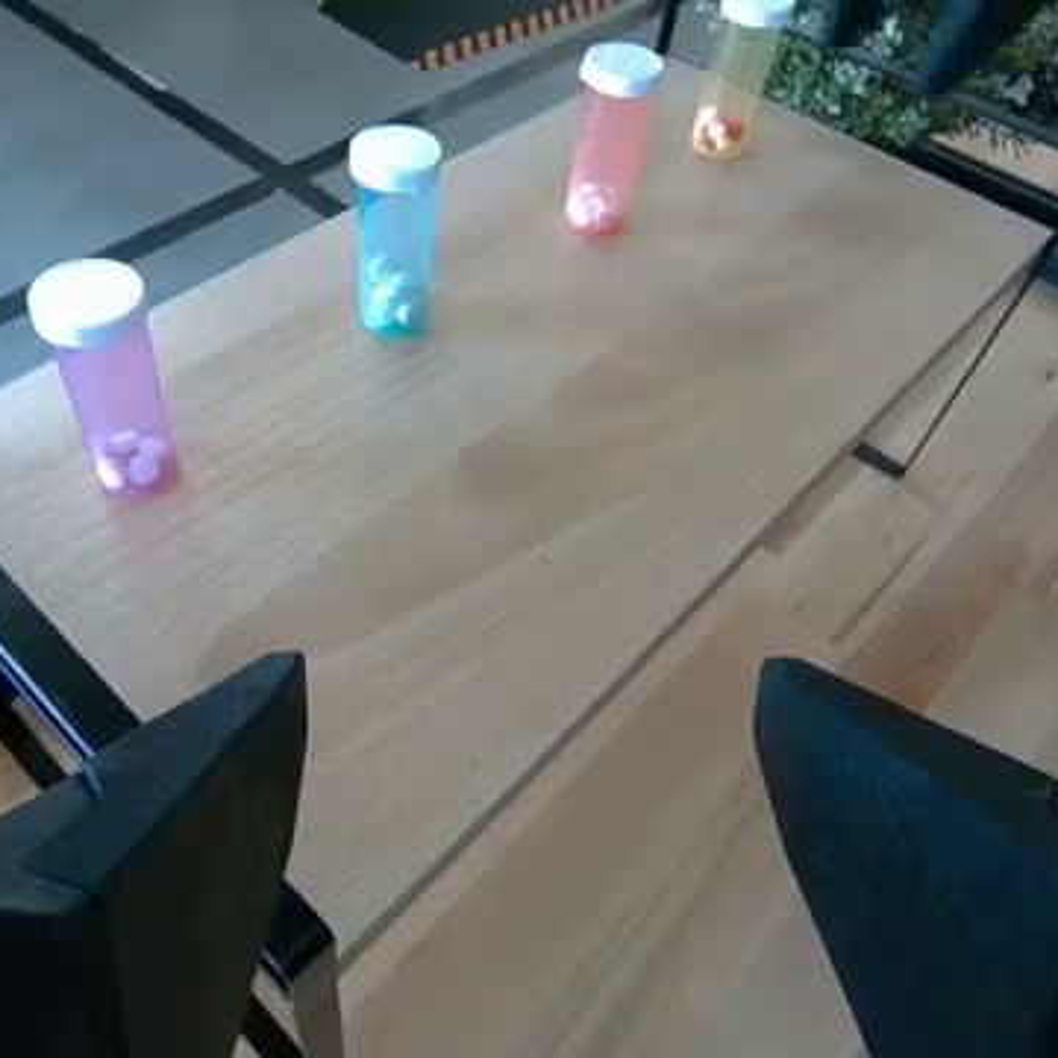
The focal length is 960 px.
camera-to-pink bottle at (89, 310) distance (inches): 9
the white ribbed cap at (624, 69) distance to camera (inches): 13
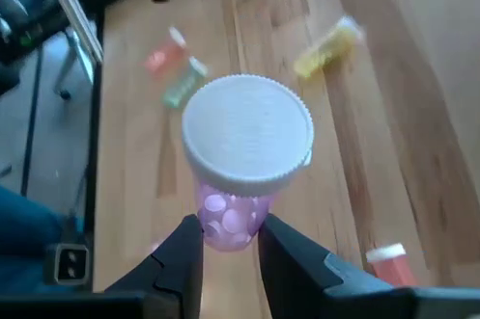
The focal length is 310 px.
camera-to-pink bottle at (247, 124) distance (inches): 3
